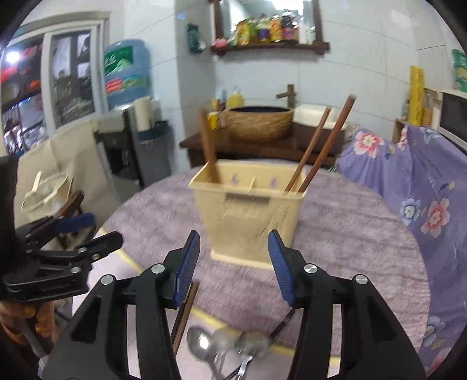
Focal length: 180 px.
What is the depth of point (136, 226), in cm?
38.3
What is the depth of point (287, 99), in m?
1.026
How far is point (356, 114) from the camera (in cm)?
88.1
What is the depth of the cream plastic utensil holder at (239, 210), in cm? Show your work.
Actual size ~ 13.3 cm
Edges: (198, 211), (298, 218)
Apparent size = sqrt((298 - 198)**2 + (218 - 211)**2) = 100 px
Distance from the camera = focal length * actual size / apparent size = 180 * 13.3 / 100 = 23.9 cm
